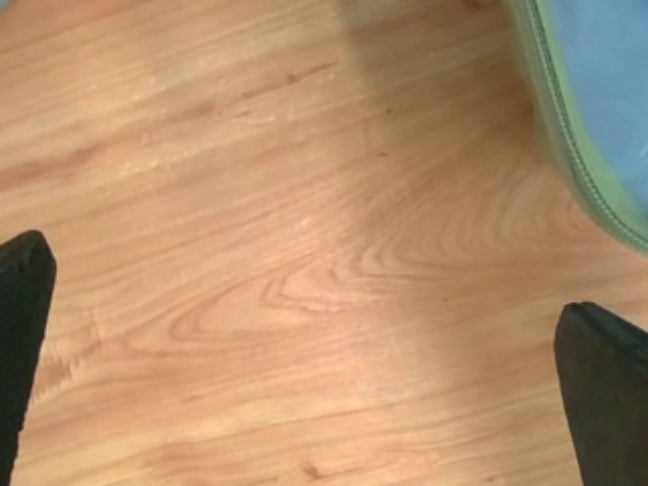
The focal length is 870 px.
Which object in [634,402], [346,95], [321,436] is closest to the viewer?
[634,402]

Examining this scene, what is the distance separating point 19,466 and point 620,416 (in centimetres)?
33.2

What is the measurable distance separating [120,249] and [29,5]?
4.21 inches

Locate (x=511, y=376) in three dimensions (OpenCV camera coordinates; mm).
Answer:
(78, 55, 367)

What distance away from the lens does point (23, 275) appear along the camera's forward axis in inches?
5.48

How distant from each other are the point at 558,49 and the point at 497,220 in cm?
13.1

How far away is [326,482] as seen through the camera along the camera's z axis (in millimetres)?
383

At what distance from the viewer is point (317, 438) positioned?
37.9 cm

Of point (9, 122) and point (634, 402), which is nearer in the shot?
point (634, 402)

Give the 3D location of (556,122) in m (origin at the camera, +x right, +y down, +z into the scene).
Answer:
(0.062, -0.032, 0.233)

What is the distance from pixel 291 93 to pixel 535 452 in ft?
0.60

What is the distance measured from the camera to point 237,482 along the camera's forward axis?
38.6cm

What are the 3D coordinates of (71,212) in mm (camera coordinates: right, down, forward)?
(-107, -13, 365)

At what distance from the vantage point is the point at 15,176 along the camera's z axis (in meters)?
0.36

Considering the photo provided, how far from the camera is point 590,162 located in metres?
0.23

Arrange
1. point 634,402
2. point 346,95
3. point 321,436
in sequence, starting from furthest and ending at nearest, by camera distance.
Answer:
point 321,436
point 346,95
point 634,402

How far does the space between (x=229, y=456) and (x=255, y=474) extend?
0.01 meters

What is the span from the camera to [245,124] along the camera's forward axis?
13.87 inches

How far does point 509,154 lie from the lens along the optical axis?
34.8cm

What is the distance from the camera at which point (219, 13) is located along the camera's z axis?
1.126 feet

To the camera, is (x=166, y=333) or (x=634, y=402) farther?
(x=166, y=333)

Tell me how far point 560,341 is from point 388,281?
0.21m

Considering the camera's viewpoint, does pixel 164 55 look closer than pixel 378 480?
Yes
